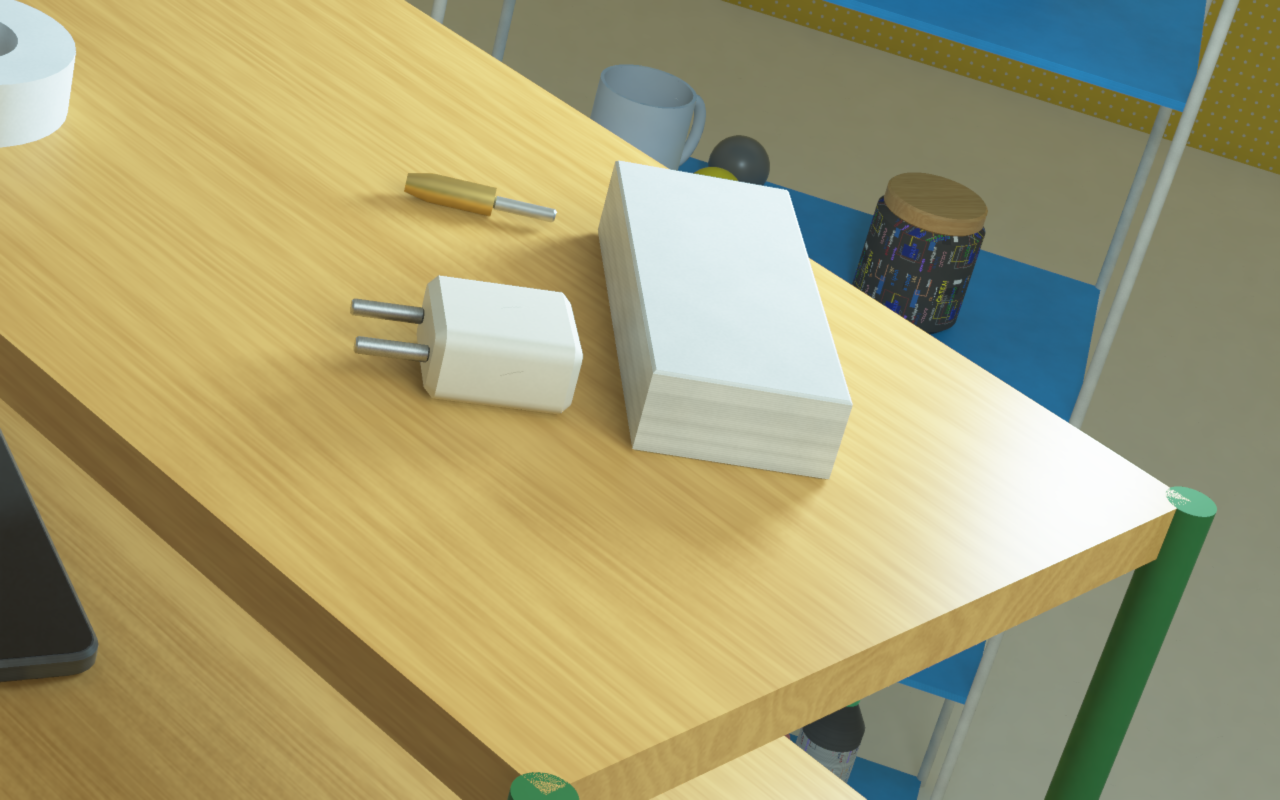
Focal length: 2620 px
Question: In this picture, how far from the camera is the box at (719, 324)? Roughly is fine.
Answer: Maybe 0.67 meters.

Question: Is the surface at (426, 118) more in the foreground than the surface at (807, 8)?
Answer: Yes

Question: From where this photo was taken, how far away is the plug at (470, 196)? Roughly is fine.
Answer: About 0.74 meters from the camera.

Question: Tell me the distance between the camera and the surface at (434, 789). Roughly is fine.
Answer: Estimated at 0.76 meters.

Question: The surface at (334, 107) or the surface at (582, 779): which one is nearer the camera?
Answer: It's the surface at (582, 779).

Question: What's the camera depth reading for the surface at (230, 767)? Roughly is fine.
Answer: That's 0.75 meters.

